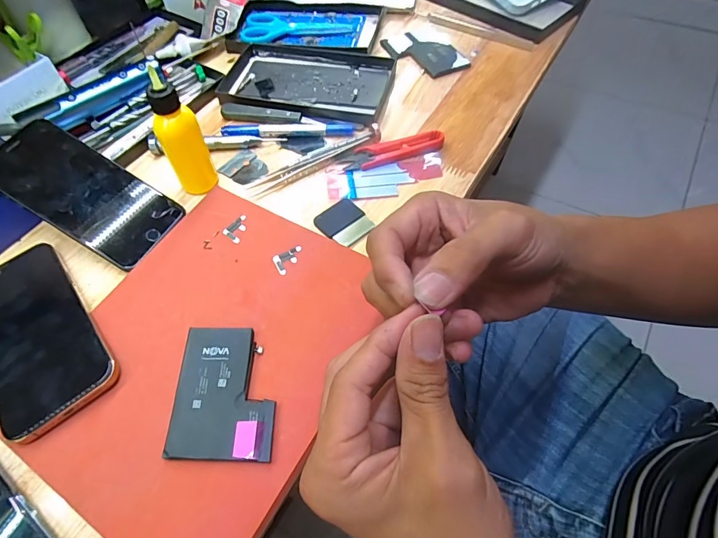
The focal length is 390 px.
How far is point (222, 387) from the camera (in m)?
0.260
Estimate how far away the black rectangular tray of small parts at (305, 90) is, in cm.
43.0
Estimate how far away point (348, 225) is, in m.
0.333
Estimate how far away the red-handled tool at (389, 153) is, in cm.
36.6
